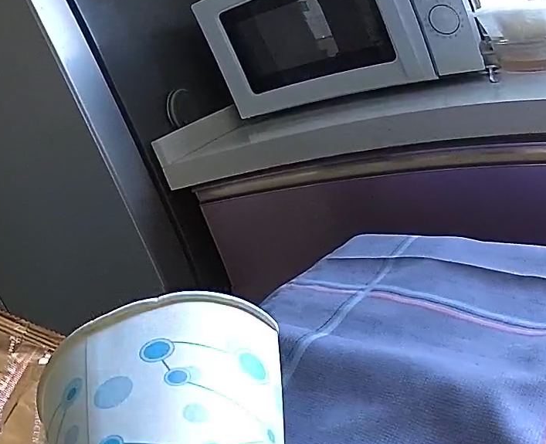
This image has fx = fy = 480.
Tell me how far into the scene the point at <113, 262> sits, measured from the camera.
74.3 cm
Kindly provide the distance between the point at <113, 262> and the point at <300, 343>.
52.7 cm
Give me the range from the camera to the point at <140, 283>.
74.1 cm
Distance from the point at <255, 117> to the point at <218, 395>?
85.7 cm
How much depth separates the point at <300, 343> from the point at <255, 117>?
63.1 cm
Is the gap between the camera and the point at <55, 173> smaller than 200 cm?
yep
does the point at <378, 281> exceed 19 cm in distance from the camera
yep
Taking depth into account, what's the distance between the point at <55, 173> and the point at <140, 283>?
23.1 cm
